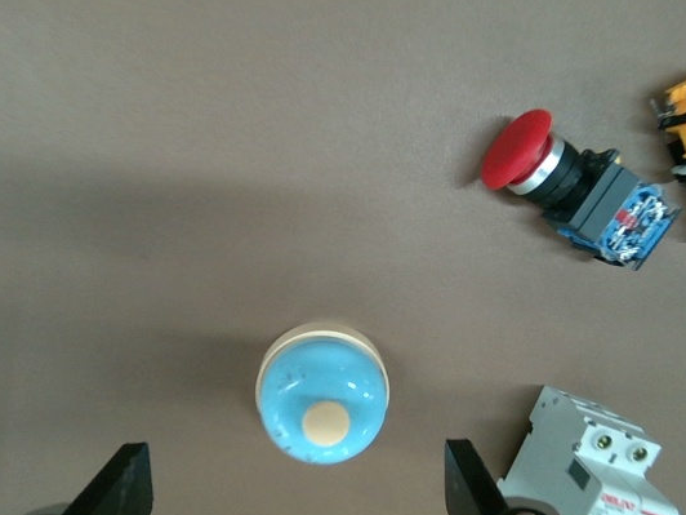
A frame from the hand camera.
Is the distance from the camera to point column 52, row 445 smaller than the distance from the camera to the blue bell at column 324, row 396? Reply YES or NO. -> NO
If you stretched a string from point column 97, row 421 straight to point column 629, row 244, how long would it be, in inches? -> 10.4 in
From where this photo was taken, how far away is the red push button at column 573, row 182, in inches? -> 8.2 in
